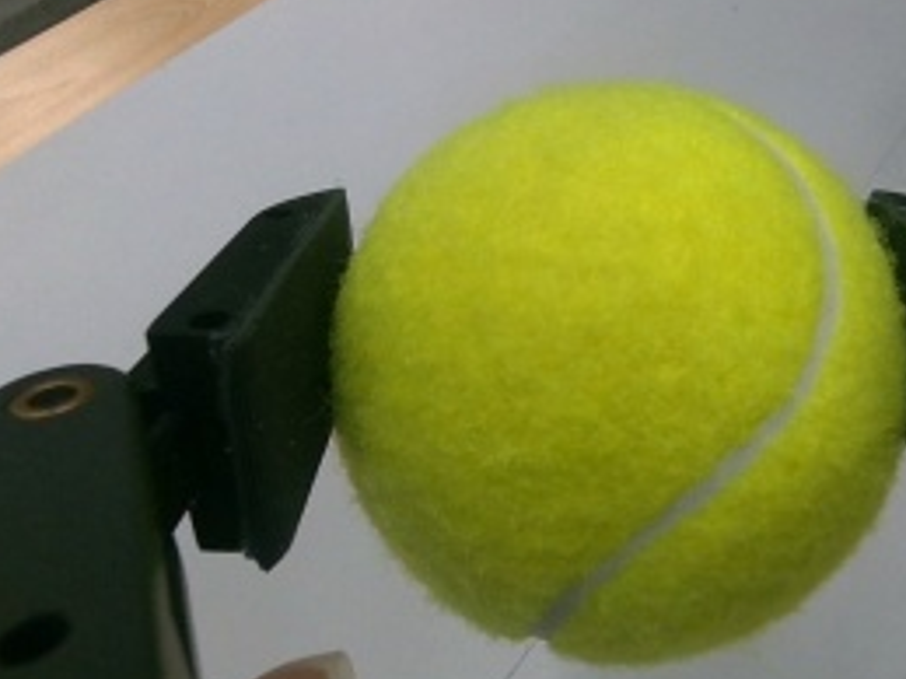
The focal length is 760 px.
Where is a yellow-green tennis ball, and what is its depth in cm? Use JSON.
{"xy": [620, 316], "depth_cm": 7.7}
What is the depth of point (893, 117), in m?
0.353
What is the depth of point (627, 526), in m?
0.078
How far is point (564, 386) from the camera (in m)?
0.077
